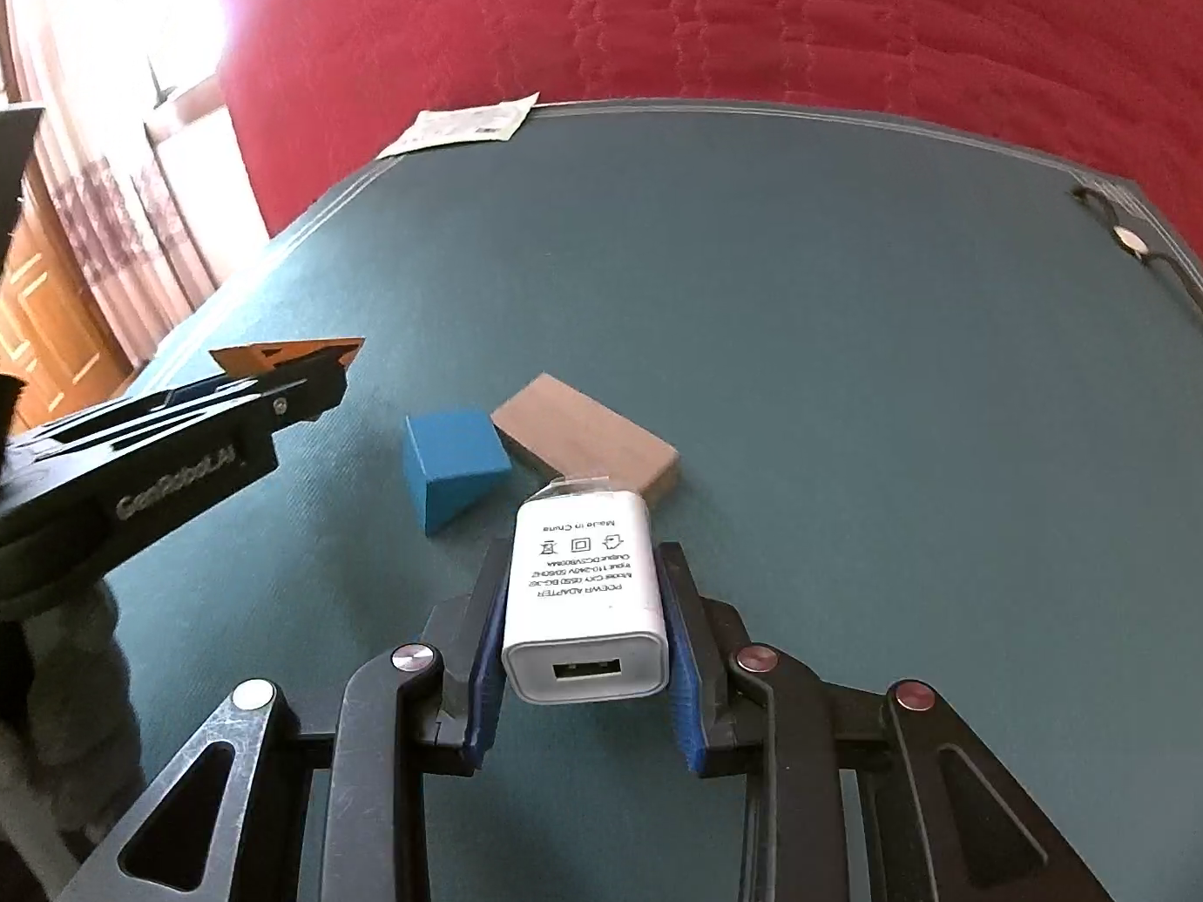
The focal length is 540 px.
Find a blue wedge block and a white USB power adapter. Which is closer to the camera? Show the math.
Blue wedge block: pixel (454, 466), depth ≈ 15.2 cm
White USB power adapter: pixel (586, 593), depth ≈ 9.3 cm
Compare the depths: 9.3 < 15.2
Closer to the camera: white USB power adapter
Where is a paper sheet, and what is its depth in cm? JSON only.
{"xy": [467, 126], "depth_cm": 44.7}
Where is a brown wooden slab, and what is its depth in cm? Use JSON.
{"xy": [589, 449], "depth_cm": 15.8}
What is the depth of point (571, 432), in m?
0.163
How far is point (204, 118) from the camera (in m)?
1.175
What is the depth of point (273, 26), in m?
0.510
